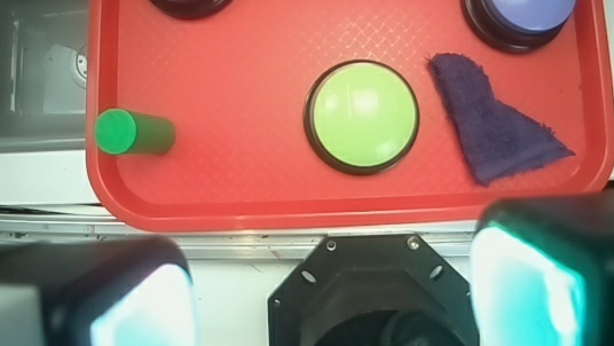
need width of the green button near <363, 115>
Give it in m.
It's about 0.079 m across.
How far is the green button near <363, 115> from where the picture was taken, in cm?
26.0 cm, roughly.
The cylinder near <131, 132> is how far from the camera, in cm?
22.8 cm from the camera.
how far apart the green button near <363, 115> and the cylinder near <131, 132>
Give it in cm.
Estimated: 14.8 cm.
